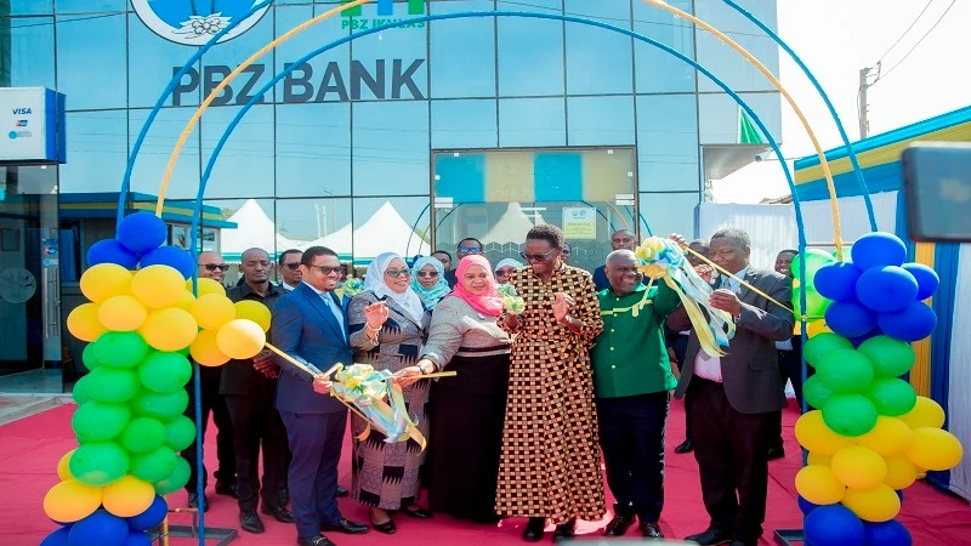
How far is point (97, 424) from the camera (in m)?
3.42
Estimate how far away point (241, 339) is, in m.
3.53
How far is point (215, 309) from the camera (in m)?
3.65
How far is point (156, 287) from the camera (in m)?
3.46
